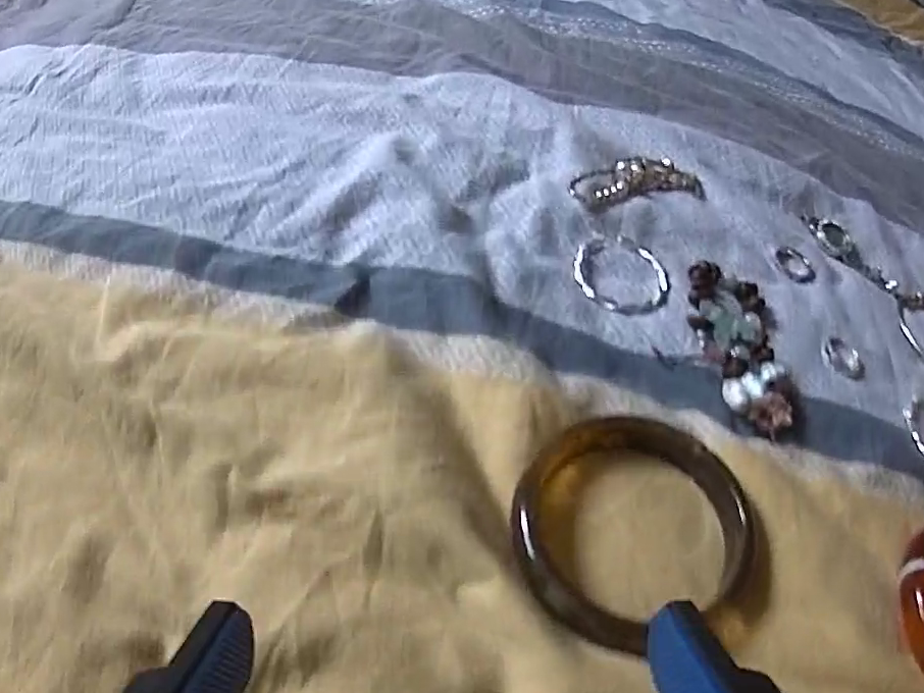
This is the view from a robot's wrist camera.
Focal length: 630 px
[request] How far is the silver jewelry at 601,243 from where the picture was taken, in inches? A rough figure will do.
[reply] 10 inches.
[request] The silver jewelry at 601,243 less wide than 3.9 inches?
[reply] Yes.
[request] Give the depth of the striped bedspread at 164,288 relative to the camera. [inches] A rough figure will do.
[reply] 8 inches.
